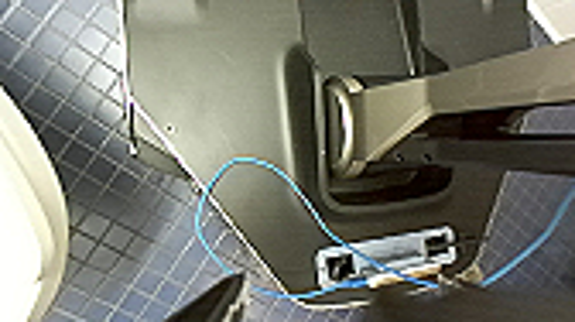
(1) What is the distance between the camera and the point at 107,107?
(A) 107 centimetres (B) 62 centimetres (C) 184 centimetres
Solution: B
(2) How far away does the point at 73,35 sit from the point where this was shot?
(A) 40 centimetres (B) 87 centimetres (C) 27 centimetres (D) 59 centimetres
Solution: D
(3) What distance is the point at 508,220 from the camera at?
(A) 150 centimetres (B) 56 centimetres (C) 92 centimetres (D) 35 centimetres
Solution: C
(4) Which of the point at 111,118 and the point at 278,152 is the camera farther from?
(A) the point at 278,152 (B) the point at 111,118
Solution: B
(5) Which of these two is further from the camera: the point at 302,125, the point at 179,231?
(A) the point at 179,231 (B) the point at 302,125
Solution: A
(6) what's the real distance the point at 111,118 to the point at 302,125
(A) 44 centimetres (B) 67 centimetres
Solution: A
